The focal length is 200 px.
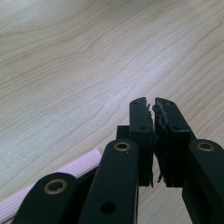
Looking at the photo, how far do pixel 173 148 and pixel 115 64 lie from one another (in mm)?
116

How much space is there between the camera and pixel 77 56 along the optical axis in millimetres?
174

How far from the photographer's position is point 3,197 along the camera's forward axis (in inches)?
5.52

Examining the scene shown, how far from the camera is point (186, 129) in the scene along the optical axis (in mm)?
75

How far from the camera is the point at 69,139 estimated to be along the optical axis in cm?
15.5

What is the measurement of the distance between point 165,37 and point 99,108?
95 millimetres

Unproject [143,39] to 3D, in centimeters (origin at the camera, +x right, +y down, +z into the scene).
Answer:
(2.9, -6.7, 18.6)

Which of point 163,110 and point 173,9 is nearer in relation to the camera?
point 163,110

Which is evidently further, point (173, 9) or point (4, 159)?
point (173, 9)

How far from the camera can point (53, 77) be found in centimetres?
16.7

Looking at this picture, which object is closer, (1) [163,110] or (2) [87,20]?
(1) [163,110]

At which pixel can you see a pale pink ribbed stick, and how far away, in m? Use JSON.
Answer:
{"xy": [12, 203], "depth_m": 0.139}

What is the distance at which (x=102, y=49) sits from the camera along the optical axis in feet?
0.585

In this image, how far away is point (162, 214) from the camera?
147 millimetres

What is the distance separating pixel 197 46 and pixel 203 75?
3.1cm

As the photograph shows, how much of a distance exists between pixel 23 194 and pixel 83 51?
118mm

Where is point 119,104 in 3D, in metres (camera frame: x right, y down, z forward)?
(0.007, -0.006, 0.166)

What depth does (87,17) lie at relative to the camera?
0.608ft
